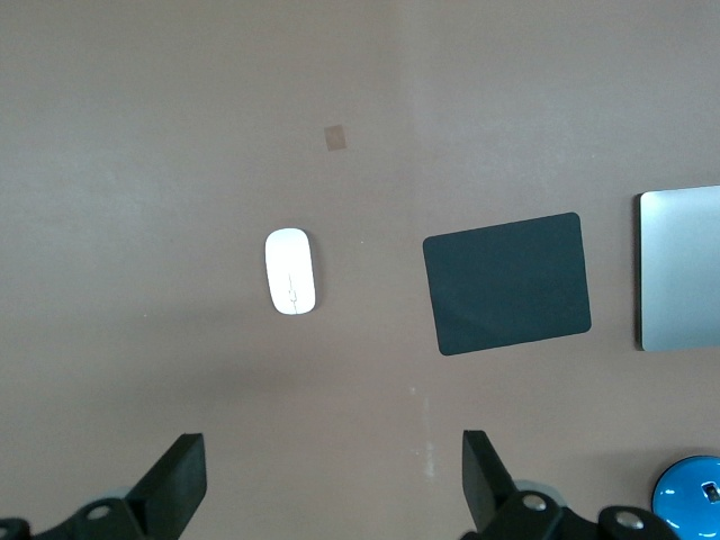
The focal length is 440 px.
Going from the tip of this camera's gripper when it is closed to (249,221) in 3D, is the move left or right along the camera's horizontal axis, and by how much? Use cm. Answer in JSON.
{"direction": "left", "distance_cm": 13.7}

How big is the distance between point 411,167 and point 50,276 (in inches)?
19.64

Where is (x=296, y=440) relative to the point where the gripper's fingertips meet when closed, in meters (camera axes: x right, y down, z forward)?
(-0.083, 0.168, 0.441)

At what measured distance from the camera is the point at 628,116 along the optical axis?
1.770 ft

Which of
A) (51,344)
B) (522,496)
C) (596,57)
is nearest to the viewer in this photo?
(522,496)

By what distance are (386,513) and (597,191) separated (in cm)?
52.5

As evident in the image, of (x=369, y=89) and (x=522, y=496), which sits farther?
(x=369, y=89)

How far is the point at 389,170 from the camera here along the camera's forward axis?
55.3 cm

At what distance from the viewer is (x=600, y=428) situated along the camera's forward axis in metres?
0.599

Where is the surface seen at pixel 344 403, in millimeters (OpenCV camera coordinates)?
(-26, 176, 597)

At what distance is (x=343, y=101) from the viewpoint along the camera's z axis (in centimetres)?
54.0

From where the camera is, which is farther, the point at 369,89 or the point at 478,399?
the point at 478,399

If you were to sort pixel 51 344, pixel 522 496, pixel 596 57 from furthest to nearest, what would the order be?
1. pixel 51 344
2. pixel 596 57
3. pixel 522 496

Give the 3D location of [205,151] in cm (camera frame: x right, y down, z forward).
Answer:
(-20.1, -15.7, 55.1)

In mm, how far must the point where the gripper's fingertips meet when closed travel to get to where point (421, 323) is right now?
426

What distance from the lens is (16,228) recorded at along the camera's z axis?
0.568m

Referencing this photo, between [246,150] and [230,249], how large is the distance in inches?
5.06

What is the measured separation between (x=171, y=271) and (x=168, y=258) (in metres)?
0.018

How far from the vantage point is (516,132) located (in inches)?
21.41

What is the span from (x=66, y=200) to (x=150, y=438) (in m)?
0.340

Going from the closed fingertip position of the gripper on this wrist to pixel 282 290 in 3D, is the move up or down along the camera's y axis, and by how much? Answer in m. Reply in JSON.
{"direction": "up", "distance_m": 0.041}

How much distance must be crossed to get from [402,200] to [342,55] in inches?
7.54

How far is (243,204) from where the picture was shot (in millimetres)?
561

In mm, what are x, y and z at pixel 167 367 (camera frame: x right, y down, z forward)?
(-269, 126, 593)

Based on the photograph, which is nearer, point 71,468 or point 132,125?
point 132,125

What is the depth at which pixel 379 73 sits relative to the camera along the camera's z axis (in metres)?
0.535

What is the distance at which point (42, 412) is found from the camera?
60.5 centimetres
